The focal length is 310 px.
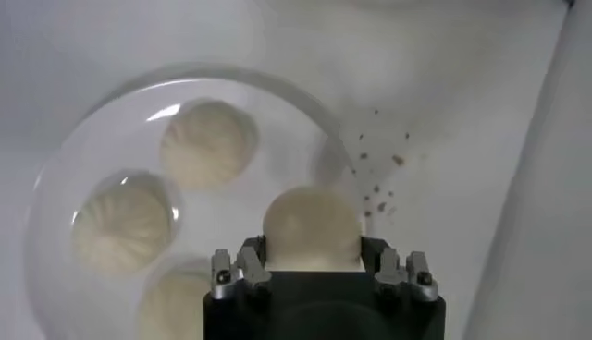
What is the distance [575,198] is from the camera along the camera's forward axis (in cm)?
32.5

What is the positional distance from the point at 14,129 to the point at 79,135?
0.231 feet

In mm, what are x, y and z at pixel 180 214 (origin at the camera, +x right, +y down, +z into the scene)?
(-118, 41, 305)

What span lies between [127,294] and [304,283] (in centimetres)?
22.8

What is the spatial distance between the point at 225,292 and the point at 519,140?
39.4 cm

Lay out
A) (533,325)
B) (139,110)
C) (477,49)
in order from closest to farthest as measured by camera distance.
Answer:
(139,110) < (533,325) < (477,49)

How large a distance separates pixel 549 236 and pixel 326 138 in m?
0.271

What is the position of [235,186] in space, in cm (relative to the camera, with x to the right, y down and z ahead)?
(-6.5, 1.3, 31.3)

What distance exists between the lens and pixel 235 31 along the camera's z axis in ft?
1.036

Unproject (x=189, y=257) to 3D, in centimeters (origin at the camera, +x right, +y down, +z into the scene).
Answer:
(-11.1, 8.4, 30.7)

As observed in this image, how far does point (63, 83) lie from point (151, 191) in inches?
5.16

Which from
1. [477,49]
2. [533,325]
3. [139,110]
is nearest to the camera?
[139,110]

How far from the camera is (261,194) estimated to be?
31.6cm

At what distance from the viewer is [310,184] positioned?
0.318m

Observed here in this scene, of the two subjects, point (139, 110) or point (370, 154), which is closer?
point (139, 110)

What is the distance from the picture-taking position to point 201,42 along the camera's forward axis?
0.310 m

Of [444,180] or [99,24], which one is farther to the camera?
[444,180]

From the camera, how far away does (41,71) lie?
0.939 feet

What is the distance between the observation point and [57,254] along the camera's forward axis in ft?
0.918

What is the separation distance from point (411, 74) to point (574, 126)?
203mm

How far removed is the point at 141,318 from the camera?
29.2 cm

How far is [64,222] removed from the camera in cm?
28.0

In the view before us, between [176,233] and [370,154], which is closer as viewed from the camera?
[176,233]
